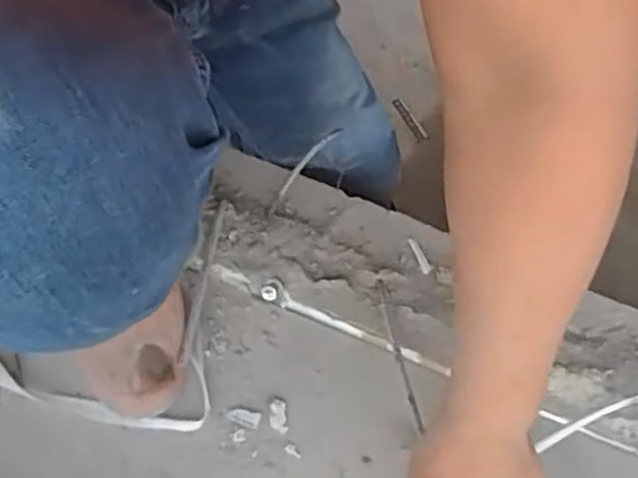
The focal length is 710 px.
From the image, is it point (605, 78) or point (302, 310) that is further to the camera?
point (302, 310)

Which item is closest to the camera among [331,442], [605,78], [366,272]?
[605,78]

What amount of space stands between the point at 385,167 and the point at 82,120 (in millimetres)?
569

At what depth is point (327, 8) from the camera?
635 mm

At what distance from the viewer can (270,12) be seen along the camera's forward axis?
1.831 ft

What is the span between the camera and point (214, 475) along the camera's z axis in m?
0.564

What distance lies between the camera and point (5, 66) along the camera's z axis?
0.208 m

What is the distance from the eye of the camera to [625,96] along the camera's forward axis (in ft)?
0.922

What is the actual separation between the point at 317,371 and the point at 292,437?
58mm

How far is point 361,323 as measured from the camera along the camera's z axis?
0.611m

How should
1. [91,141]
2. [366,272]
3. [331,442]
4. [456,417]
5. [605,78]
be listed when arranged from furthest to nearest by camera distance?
[366,272] > [331,442] > [456,417] > [605,78] > [91,141]

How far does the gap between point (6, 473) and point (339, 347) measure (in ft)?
0.911

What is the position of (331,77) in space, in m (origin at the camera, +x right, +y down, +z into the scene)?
(0.012, -0.152, 0.671)

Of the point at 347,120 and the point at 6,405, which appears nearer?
the point at 6,405

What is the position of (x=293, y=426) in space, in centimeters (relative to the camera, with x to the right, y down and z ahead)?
(-2.1, 15.3, 57.9)

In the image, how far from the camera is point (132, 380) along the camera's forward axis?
557mm

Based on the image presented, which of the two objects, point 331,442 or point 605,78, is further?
point 331,442

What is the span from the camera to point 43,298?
0.757ft

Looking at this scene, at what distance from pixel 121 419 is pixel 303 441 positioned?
14.8 cm

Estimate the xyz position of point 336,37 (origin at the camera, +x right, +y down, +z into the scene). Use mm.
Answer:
(16, -187, 658)

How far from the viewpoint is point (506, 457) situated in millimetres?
424

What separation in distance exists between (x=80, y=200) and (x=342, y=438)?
0.407m

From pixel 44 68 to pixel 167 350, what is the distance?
39.0 cm
